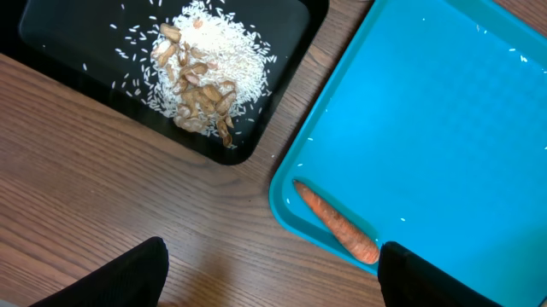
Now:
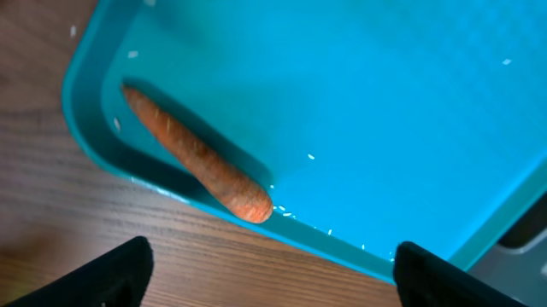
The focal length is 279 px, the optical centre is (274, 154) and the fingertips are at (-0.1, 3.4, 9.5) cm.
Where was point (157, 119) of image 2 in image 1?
[313, 199]
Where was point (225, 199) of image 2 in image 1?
[350, 246]
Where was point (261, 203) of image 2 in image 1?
[372, 249]
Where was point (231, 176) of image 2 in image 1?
[353, 231]
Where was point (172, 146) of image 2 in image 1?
[321, 213]
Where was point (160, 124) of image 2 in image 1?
[314, 201]
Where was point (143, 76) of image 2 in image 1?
[304, 175]
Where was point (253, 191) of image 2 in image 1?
[367, 241]
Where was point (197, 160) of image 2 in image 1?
[334, 221]
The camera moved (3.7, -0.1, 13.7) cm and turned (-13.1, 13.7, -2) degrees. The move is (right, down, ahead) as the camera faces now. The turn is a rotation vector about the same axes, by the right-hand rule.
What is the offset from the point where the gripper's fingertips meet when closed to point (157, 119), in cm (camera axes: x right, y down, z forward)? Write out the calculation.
In image 1: (313, 199)
Lens distortion: small
Corrected for the turn = (313, 199) rotated by (13.1, -13.7, 2) degrees = (245, 135)
Shift in x = 245 − 157 = 88 px
Pixels from centre = 245 − 274 = -29 px
Depth = (focal length × move right − pixels from centre × move ahead) ÷ shift = (279 × 3.7 − (-29) × 13.7) ÷ 88 = (1032.3 − (-397.3)) ÷ 88 = 1429.6 ÷ 88 = 16.2 cm
Right of the camera = (x − centre x) × depth ÷ focal length = (157 − 274) × 16.2 ÷ 279 = -6.8 cm
Down from the camera = (y − centre y) × depth ÷ focal length = (119 − 154) × 16.2 ÷ 279 = -2.0 cm
Offset = (right, down, depth) − fingertips = (-6.8, -2.0, 16.2) − (-0.1, 3.4, 9.5) = (-6.7, -5.4, 6.7) cm
Between the fingers? no
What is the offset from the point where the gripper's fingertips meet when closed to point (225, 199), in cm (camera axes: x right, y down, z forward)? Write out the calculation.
In image 1: (350, 246)
Lens distortion: small
Corrected for the turn = (350, 246) rotated by (13.1, -13.7, 2) degrees = (277, 178)
Shift in x = 277 − 225 = 52 px
Pixels from centre = 277 − 274 = 3 px
Depth = (focal length × move right − pixels from centre × move ahead) ÷ shift = (279 × 3.7 − 3 × 13.7) ÷ 52 = (1032.3 − 41.1) ÷ 52 = 991.2 ÷ 52 = 19.1 cm
Right of the camera = (x − centre x) × depth ÷ focal length = (225 − 274) × 19.1 ÷ 279 = -3.4 cm
Down from the camera = (y − centre y) × depth ÷ focal length = (199 − 154) × 19.1 ÷ 279 = 3.1 cm
Offset = (right, down, depth) − fingertips = (-3.4, 3.1, 19.1) − (-0.1, 3.4, 9.5) = (-3.3, -0.3, 9.6) cm
Between the fingers? no
